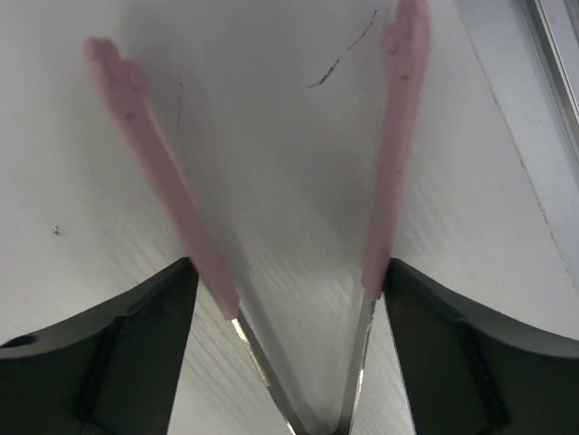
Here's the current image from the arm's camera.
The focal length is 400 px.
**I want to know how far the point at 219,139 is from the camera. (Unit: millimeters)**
136

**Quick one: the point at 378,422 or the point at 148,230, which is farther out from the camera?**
point at 378,422

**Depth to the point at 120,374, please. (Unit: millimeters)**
85

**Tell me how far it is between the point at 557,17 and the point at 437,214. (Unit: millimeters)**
77

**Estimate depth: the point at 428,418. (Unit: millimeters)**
102

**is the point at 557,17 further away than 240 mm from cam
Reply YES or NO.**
NO

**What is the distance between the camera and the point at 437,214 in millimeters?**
149

